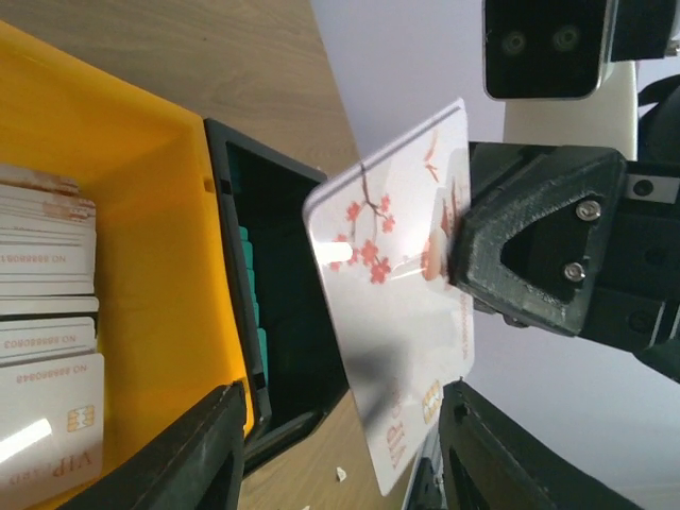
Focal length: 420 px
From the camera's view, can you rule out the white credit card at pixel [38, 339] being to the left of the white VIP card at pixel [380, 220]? no
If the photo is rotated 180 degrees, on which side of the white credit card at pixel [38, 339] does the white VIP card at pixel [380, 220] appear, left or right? left
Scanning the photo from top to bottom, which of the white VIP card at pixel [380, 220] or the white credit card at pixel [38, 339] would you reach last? the white credit card
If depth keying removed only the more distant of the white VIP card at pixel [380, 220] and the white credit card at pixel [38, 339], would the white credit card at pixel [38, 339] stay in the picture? no
